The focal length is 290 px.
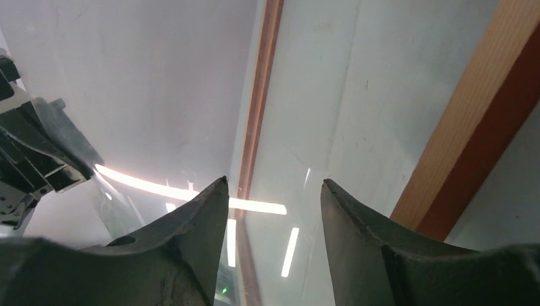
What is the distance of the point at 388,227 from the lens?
83 mm

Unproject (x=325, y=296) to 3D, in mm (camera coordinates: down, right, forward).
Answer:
(108, 42, 219)

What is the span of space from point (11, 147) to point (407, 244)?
1.303 ft

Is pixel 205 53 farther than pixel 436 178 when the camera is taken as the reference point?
Yes

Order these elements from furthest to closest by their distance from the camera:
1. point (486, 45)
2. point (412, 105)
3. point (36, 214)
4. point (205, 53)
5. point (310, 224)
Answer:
1. point (36, 214)
2. point (205, 53)
3. point (310, 224)
4. point (412, 105)
5. point (486, 45)

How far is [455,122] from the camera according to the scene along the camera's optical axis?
0.318 feet

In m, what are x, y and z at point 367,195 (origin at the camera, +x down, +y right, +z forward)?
(0.025, 0.058, 0.172)

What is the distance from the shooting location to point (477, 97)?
0.09m

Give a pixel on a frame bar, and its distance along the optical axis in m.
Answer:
(482, 116), 0.088 m

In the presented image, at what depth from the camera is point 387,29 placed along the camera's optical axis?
0.16 m

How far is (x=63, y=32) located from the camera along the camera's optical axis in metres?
0.54

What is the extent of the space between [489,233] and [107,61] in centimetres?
66.7

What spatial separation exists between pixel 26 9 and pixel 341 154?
2.015 ft

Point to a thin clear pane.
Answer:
(190, 89)

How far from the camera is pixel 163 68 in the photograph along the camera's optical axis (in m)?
0.62

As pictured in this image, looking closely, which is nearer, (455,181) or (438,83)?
(455,181)

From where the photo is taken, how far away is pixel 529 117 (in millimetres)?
89

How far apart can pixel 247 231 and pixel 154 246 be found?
1.460 feet

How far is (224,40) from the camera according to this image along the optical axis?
600 mm
